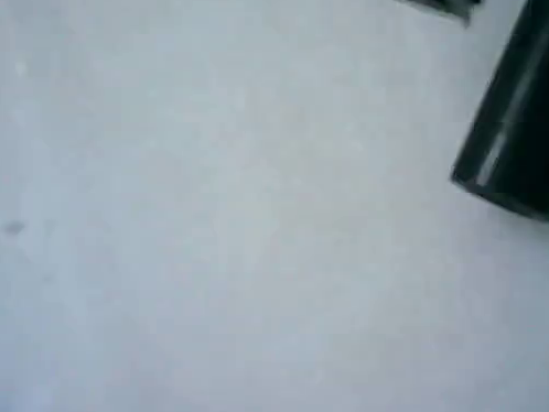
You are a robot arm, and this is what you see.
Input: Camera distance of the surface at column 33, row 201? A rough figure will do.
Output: approximately 9 in
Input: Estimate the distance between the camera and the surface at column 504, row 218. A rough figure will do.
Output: approximately 8 in
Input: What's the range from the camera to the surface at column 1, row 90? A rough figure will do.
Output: approximately 8 in
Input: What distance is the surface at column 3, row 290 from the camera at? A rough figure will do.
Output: approximately 10 in
